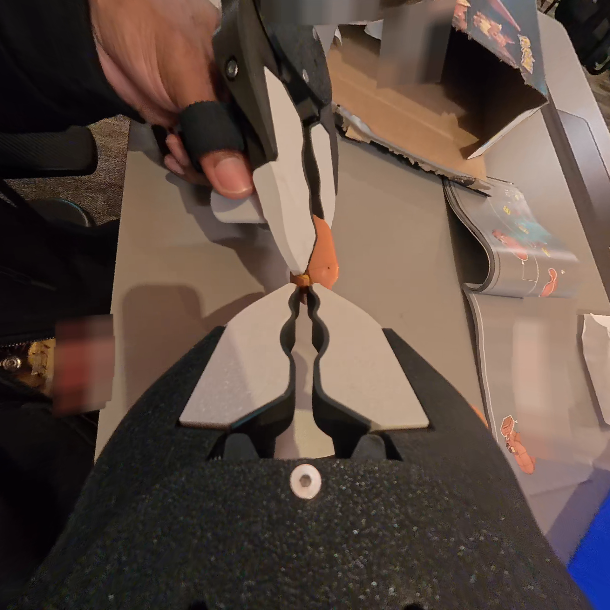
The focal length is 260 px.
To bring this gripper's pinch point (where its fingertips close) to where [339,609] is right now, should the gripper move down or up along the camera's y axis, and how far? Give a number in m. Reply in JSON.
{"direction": "down", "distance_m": 0.053}

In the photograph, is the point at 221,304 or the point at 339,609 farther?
the point at 221,304

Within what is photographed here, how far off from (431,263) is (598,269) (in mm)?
291

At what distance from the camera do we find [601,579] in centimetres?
20.4

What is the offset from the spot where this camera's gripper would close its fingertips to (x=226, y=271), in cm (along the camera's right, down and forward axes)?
(-6.0, -1.6, 5.4)

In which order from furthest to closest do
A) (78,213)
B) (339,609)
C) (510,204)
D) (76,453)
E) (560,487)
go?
(78,213) → (510,204) → (560,487) → (76,453) → (339,609)

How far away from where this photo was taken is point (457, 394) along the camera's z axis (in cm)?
7.2

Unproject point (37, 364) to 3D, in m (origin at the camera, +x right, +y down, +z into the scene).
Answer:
(-0.169, 0.038, 0.162)

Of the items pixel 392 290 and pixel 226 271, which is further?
pixel 392 290

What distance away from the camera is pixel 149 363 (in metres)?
0.17

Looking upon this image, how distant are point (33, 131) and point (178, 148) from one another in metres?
0.12

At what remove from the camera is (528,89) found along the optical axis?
0.922ft

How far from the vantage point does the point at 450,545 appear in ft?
0.14

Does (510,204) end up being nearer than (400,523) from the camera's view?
No

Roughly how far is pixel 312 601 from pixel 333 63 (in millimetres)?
407

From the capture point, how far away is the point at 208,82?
0.12m

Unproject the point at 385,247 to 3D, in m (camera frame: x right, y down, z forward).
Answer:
(0.079, -0.057, 0.251)

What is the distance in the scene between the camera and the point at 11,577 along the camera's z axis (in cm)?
14.2

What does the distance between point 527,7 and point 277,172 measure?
1.517 ft

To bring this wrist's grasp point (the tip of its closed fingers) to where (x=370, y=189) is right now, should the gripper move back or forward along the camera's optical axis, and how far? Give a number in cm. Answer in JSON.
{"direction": "forward", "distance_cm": 12.0}

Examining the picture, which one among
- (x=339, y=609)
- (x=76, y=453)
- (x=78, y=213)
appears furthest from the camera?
(x=78, y=213)

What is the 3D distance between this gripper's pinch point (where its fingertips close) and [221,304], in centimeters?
7.8

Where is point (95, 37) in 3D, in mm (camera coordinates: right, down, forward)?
(-105, -134, 129)

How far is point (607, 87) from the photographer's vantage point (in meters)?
2.78

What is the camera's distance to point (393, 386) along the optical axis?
0.242 feet

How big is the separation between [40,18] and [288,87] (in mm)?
122

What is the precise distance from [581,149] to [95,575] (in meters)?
0.70
